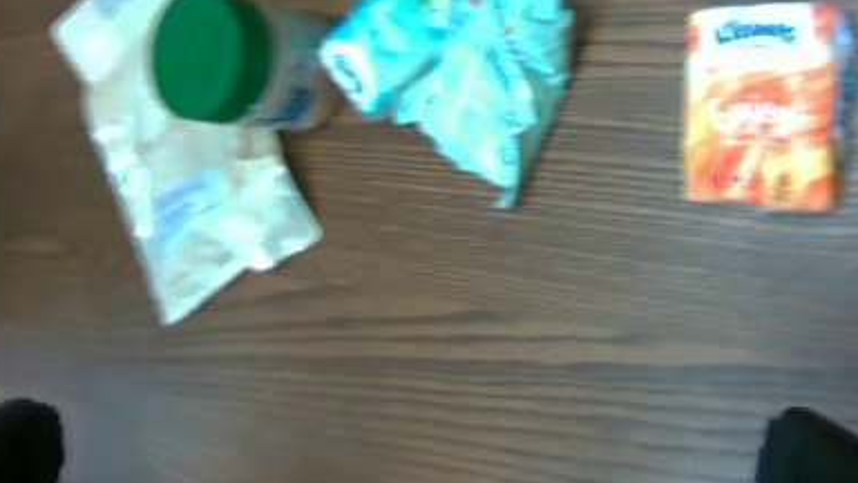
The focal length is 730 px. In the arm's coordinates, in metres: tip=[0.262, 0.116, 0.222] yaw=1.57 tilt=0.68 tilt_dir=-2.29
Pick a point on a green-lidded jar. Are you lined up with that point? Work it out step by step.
Green-lidded jar: at (237, 70)
Where the gripper would land if lowered vertically: (727, 263)
Gap right in the picture ~ -0.202 m
Gap up in the picture ~ 0.083 m
Picture right, in the arm's axes = (cos(yaw), sin(yaw)) = (cos(1.57), sin(1.57)) = (0.001, 1.000)
Picture up, in the arm's axes = (-sin(yaw), cos(yaw)) = (-1.000, 0.001)
Move = gap right * picture right + gap up * picture up = -0.202 * (0.001, 1.000) + 0.083 * (-1.000, 0.001) = (-0.083, -0.202) m
Goal = tip + move = (0.262, 0.116) + (-0.083, -0.202) = (0.179, -0.086) m
Distance to move = sqrt((-0.083)**2 + (-0.202)**2) = 0.218 m
Lined up (within 0.02 m)? 0.218 >= 0.02, so no
